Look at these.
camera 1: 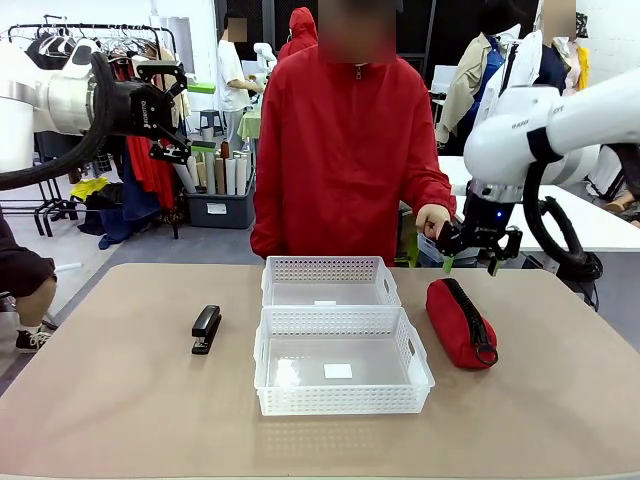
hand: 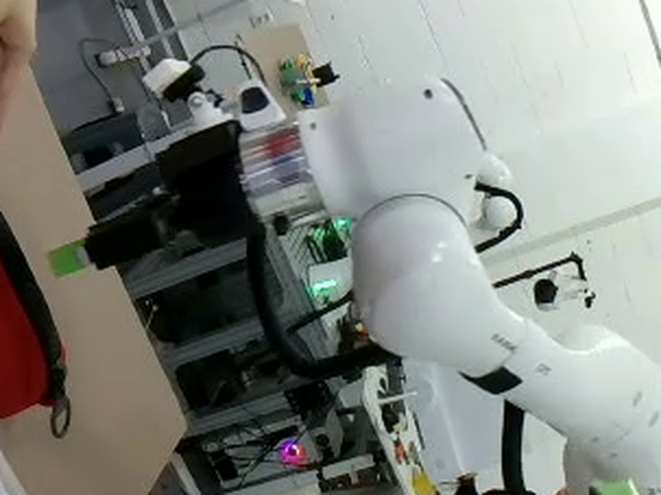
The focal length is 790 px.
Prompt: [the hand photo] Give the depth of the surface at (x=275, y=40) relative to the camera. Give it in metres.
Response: ~2.61 m

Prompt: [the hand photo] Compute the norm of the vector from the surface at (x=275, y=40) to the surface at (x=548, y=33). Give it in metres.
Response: ~1.75 m

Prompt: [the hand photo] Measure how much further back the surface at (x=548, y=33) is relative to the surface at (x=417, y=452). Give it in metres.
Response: ~0.99 m

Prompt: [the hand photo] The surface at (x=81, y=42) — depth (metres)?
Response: ~3.31 m

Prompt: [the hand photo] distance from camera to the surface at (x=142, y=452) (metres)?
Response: ~0.94 m

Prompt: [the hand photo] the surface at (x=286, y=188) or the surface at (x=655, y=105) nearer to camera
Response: The surface at (x=286, y=188)

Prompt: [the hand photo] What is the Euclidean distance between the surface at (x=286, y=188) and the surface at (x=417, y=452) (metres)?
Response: ~2.35 m

